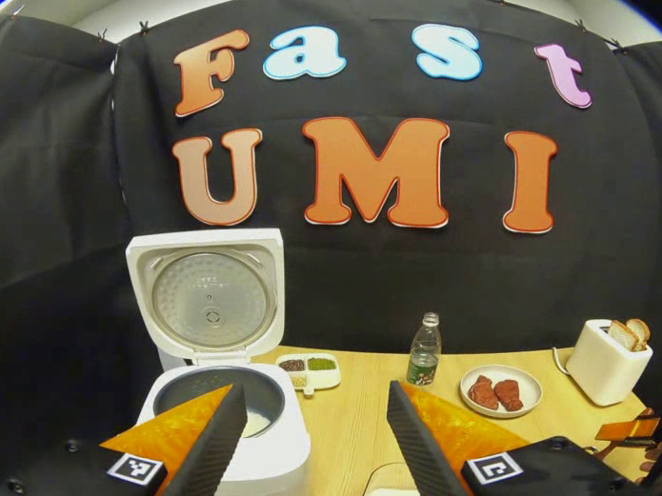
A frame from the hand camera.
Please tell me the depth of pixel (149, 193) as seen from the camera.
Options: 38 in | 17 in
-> 38 in
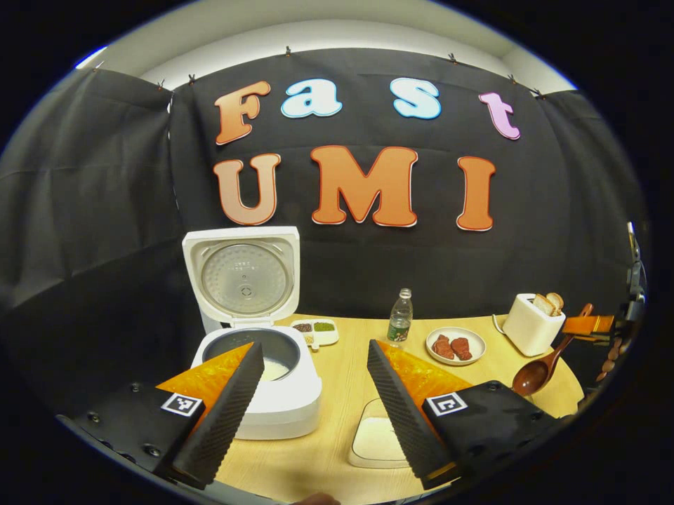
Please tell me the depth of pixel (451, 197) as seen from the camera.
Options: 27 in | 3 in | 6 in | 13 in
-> 27 in
